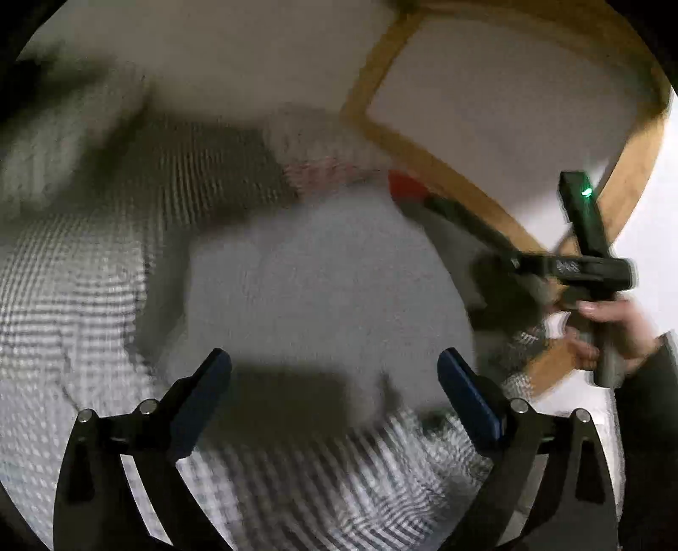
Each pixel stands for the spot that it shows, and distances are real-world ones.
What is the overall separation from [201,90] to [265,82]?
0.859 feet

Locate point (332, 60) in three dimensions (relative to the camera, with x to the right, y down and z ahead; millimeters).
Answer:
(-11, -947, 823)

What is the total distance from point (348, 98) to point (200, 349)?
122.4 cm

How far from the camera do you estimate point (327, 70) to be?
2.812 ft

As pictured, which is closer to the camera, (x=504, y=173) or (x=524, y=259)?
(x=524, y=259)

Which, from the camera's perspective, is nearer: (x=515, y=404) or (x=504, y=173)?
(x=515, y=404)

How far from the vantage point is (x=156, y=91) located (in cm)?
57.9

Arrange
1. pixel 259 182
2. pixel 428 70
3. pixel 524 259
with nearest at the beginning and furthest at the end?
pixel 524 259 → pixel 259 182 → pixel 428 70

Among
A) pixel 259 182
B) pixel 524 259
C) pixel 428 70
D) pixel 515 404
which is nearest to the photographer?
pixel 515 404

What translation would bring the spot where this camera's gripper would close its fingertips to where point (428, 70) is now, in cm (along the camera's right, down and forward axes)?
(36.8, -86.7, 60.1)

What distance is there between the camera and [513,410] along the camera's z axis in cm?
6.6

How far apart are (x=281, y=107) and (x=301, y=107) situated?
90mm

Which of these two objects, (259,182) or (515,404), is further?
(259,182)

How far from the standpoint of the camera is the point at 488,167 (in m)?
0.70

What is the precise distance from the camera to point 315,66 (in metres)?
0.82

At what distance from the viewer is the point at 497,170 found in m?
0.68

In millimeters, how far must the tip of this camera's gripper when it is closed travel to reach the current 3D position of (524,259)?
376

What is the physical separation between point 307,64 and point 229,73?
324 mm

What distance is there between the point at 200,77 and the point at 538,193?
125.1cm

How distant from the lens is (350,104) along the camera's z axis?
40.06 inches

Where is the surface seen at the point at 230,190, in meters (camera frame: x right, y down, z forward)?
(-0.201, -0.177, 0.453)

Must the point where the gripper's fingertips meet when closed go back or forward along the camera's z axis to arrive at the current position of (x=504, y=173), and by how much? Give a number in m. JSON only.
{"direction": "forward", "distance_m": 0.530}

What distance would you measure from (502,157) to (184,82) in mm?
1182

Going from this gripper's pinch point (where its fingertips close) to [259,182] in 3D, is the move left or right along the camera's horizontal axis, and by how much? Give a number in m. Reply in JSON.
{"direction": "left", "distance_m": 0.162}

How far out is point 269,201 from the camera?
47.6 centimetres

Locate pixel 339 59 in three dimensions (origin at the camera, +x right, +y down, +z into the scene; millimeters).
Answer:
(18, -961, 824)

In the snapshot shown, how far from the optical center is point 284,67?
78.4 centimetres
